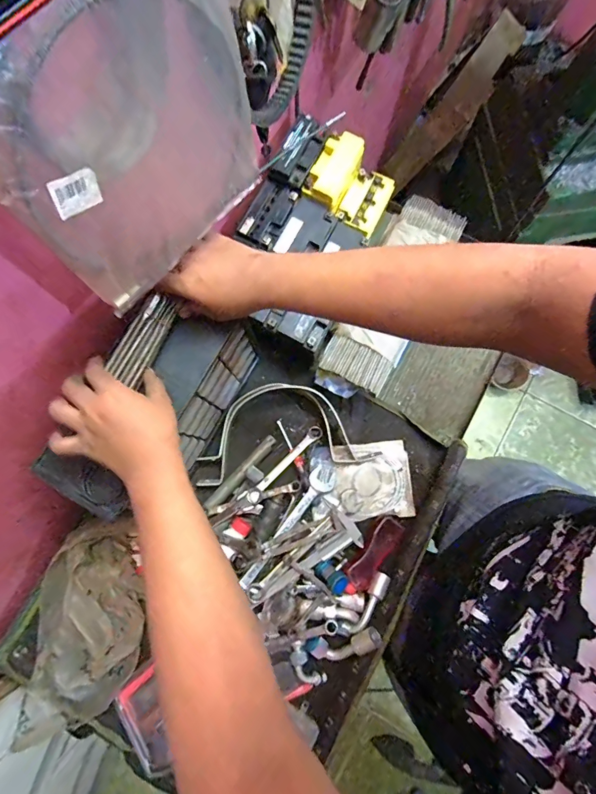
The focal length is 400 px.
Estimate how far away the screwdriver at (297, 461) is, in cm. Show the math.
Edge pixels: (279, 419), (306, 485)
Real size parallel to the image plane ≈ 12.2 cm
Apparent size = √((306 - 279)² + (485 - 419)²) = 71 px
Distance from the camera = focal length × real size / apparent size = 400 × 12.2 / 71 = 68.7 cm
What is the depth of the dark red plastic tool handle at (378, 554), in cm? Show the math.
Edge pixels: (397, 520), (353, 585)
Real size parallel to the image plane ≈ 12.4 cm
Apparent size = √((397 - 353)² + (585 - 520)²) = 78 px
Distance from the camera = focal length × real size / apparent size = 400 × 12.4 / 78 = 63.6 cm
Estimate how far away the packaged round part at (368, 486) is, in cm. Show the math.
Edge pixels: (335, 480), (411, 480)
Real size parallel to the image plane ≈ 12.6 cm
Apparent size = 411 - 335 = 76 px
Distance from the camera = focal length × real size / apparent size = 400 × 12.6 / 76 = 66.3 cm
